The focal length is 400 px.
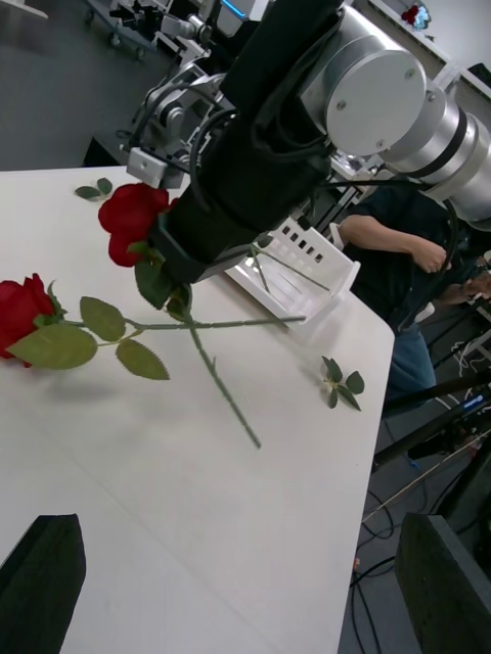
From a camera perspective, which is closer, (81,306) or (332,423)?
(81,306)

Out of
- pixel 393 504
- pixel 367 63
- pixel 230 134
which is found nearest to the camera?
pixel 367 63

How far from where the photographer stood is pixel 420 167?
1.146ft

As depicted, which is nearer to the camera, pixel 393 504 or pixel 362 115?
pixel 362 115

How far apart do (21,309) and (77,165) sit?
2246mm

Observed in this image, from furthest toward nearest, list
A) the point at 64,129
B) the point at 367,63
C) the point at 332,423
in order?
the point at 64,129 > the point at 332,423 > the point at 367,63

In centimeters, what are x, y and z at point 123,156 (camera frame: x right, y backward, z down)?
(-67.0, -222.9, -95.5)

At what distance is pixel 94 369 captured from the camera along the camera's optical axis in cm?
45.8

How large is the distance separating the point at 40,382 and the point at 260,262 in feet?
1.882

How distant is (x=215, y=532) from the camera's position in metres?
0.405

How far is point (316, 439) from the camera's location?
0.595 metres

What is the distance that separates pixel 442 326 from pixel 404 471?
2.417 m

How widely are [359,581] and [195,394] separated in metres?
1.395

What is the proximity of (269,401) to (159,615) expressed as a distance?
31.7 cm

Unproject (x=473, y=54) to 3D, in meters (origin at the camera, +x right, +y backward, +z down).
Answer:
(2.540, -4.386, -3.023)

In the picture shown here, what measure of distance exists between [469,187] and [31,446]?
1.538 ft

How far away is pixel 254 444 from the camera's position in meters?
0.520

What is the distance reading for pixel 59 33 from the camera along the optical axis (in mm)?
3645

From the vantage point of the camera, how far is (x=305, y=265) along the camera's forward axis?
934mm

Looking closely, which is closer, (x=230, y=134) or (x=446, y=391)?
(x=230, y=134)

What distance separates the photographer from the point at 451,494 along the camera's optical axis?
140.2 centimetres

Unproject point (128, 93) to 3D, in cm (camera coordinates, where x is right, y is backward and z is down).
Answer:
(-102.8, -355.7, -209.8)

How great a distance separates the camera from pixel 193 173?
1.021ft
